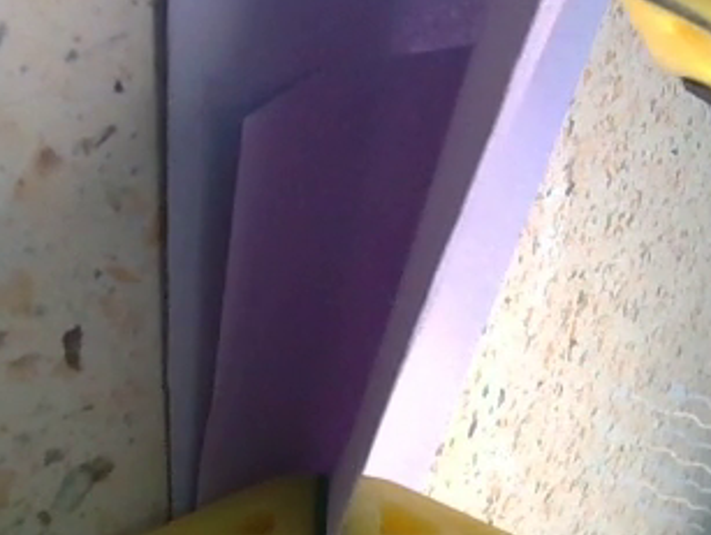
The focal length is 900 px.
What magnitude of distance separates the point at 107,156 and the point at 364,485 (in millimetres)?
41

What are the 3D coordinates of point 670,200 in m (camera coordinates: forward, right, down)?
(0.213, 0.074, -0.016)

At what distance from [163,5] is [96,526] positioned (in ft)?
0.14

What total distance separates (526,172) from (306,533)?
0.236 feet

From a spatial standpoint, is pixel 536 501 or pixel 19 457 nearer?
pixel 19 457

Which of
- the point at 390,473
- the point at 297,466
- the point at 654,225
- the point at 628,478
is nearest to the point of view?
the point at 297,466

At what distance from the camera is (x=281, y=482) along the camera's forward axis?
88 mm

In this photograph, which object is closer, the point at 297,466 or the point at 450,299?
the point at 297,466

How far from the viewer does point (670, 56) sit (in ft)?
0.27

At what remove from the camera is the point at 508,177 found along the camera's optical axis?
0.13m

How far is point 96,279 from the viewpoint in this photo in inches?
2.66

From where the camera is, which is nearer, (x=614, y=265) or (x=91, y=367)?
(x=91, y=367)

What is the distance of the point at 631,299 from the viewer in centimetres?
20.5

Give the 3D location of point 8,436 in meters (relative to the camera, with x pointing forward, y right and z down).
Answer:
(0.064, -0.025, 0.012)

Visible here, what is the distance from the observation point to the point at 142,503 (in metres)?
0.08

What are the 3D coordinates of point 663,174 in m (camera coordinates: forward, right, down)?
(0.202, 0.068, -0.021)

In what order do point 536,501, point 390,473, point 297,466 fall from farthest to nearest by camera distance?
point 536,501 → point 390,473 → point 297,466

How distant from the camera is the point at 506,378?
0.15 meters

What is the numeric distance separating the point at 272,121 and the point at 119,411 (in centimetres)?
2.7

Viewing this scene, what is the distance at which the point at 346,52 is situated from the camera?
0.08 m

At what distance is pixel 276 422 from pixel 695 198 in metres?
0.18

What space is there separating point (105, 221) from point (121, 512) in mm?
26

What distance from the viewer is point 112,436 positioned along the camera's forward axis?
74mm
